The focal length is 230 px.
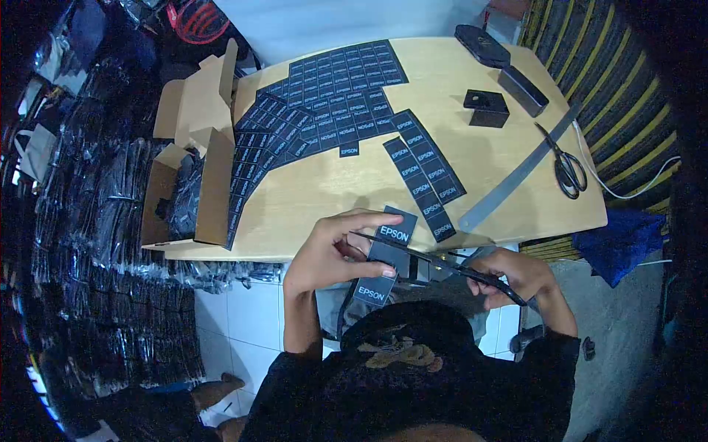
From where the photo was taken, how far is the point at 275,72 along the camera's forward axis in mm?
537

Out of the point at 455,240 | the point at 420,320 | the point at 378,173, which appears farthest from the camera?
the point at 420,320

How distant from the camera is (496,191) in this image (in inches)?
13.20

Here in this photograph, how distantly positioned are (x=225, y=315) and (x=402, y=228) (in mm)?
1410

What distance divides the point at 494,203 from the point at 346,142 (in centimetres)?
30.6

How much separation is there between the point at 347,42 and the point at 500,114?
0.46 m

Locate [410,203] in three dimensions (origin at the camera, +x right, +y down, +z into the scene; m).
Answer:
(0.119, -0.033, 0.376)

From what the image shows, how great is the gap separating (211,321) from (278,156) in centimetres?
136.7

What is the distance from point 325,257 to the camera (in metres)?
0.24

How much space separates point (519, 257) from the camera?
8.39 inches

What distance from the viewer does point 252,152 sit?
489 millimetres

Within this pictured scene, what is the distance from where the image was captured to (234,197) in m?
0.47

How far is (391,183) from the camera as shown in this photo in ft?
1.28

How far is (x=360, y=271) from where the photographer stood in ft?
0.80

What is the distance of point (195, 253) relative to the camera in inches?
18.99

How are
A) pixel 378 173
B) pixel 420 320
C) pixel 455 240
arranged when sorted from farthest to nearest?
pixel 420 320 → pixel 378 173 → pixel 455 240

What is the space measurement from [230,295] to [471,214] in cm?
136.5

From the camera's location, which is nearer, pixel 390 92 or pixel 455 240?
pixel 455 240

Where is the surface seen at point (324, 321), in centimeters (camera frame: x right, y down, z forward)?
(-4.4, 26.1, 55.9)

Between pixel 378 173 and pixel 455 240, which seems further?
pixel 378 173

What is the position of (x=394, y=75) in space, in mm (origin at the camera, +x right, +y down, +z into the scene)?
(126, -346, 440)

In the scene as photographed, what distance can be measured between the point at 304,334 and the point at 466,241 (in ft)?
0.96
